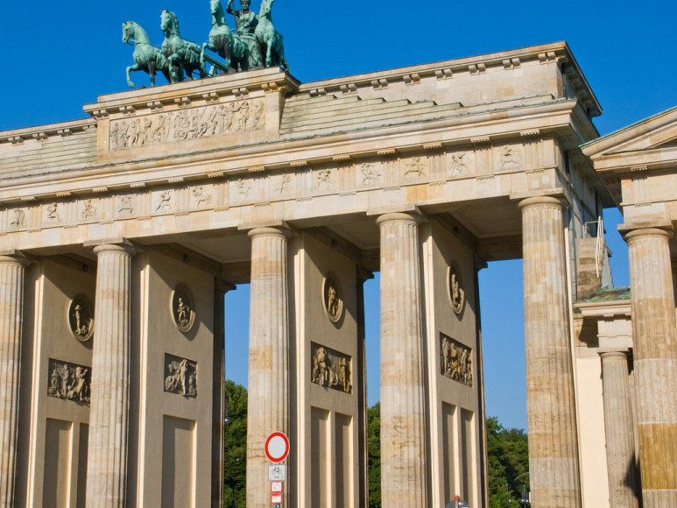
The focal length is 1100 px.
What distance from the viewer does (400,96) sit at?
37.4 m

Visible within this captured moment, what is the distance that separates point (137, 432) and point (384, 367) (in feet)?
31.9

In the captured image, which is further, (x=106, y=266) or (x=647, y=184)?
(x=106, y=266)

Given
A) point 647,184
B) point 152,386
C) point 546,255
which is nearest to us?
point 647,184

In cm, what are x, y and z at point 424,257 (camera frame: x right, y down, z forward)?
(279, 10, 3594)

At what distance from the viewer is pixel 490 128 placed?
111 feet

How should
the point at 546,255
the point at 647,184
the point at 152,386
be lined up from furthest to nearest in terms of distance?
the point at 152,386 → the point at 546,255 → the point at 647,184

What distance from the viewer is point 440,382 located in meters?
35.3

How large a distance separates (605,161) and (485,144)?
10.8 meters

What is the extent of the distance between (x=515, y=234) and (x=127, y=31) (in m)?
16.5

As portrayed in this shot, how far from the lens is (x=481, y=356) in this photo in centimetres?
4008

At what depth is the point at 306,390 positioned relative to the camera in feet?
119

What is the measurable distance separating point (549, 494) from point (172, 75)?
2034 centimetres

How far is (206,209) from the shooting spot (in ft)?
123

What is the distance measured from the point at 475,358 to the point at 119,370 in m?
12.6

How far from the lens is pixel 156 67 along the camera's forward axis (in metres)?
40.7

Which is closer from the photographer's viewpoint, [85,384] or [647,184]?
[647,184]

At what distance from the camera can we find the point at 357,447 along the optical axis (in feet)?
133

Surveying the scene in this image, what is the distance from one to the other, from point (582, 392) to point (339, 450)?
9419 millimetres

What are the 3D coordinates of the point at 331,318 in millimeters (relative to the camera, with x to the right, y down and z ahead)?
(-255, 2310, 39389)

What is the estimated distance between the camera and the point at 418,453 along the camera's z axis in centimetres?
3296

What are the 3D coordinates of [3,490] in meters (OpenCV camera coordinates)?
(-11.71, 8.27, 37.87)

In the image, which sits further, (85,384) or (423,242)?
(85,384)
